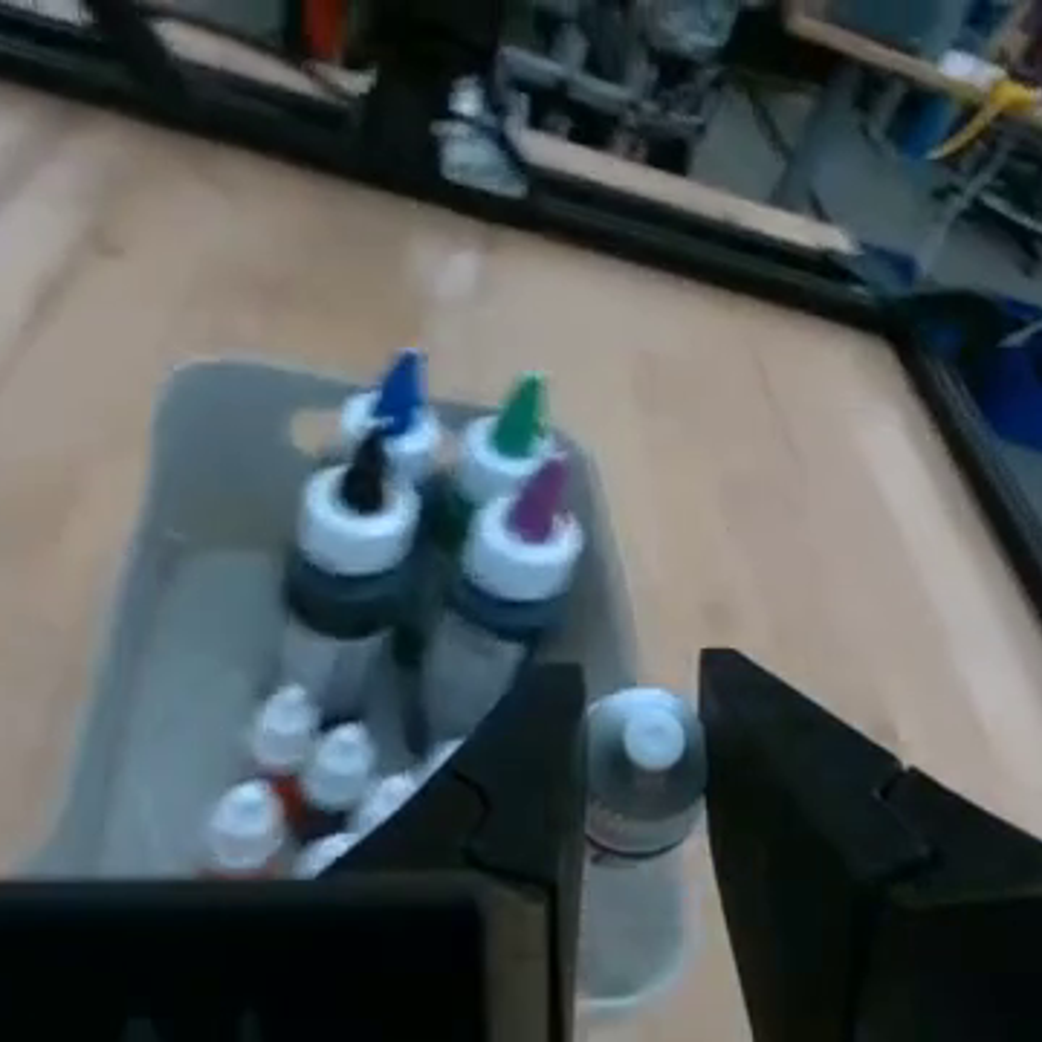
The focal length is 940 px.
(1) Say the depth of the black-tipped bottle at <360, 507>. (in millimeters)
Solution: 239mm
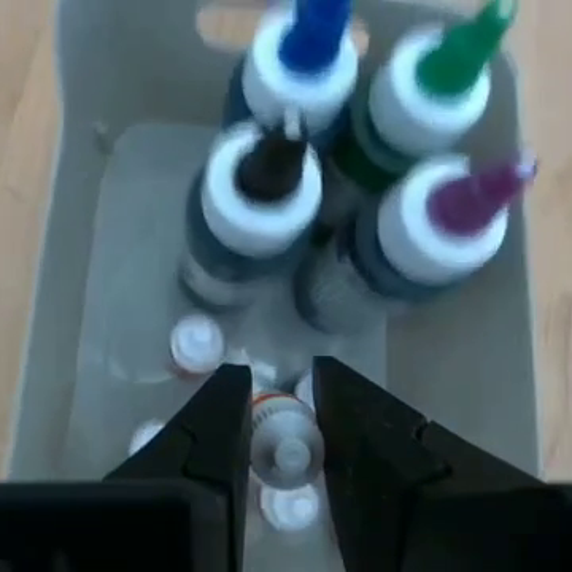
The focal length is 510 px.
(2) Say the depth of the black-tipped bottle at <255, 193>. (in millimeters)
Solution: 114mm
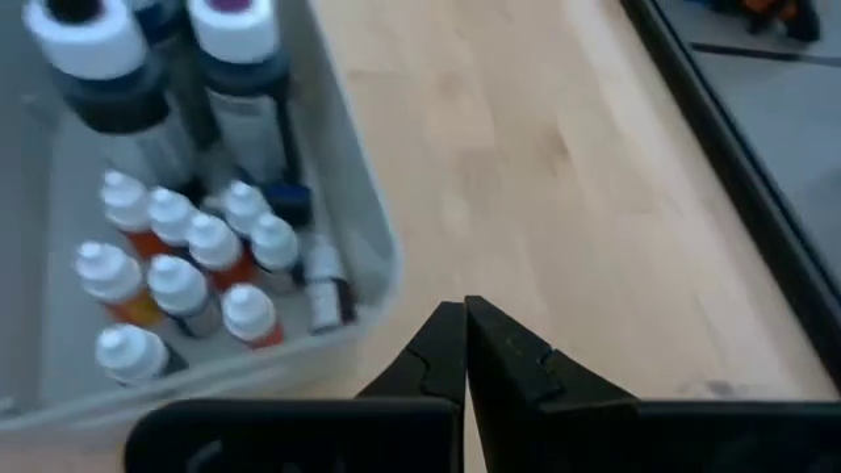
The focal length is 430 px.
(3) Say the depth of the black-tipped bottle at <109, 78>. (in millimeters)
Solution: 143mm
